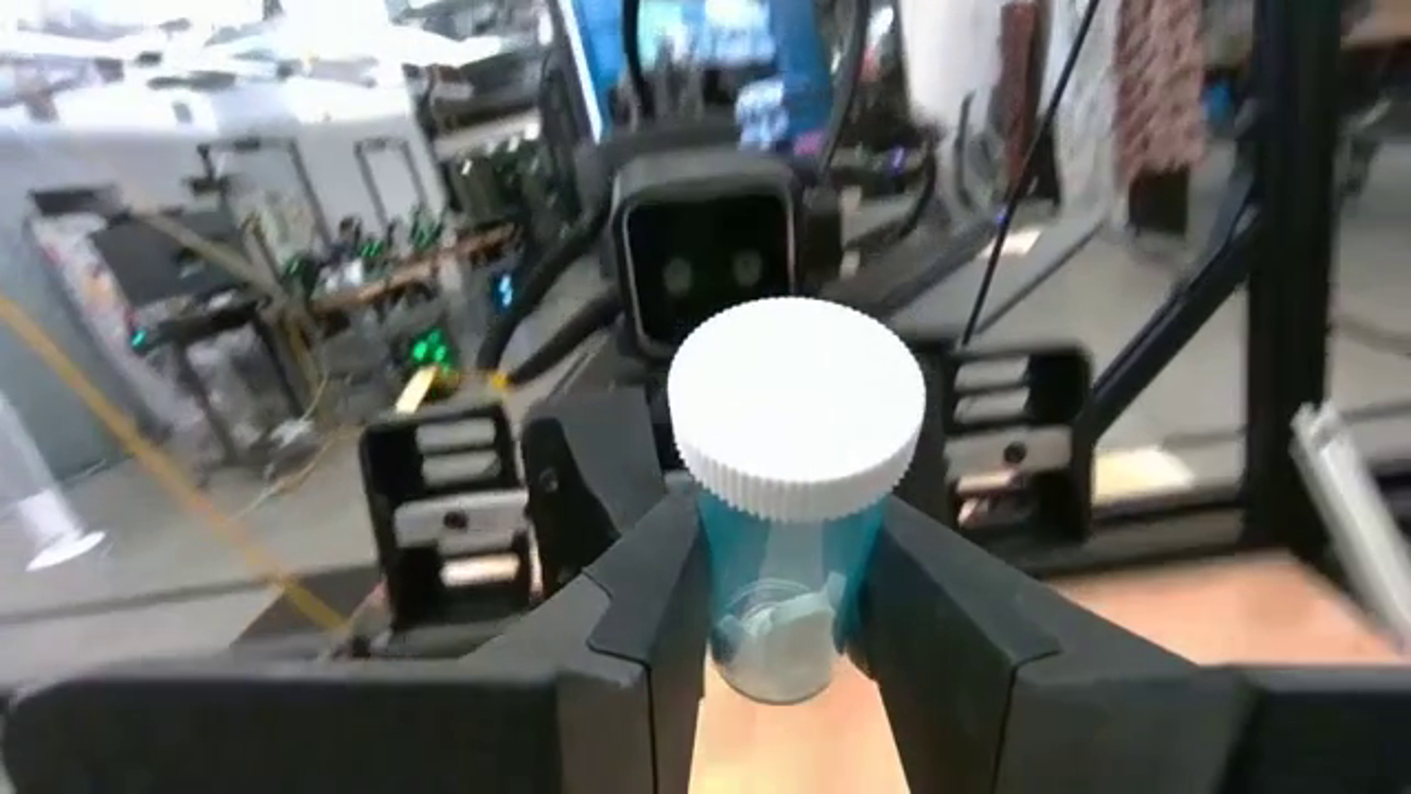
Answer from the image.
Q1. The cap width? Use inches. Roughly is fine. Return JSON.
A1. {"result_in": 1}

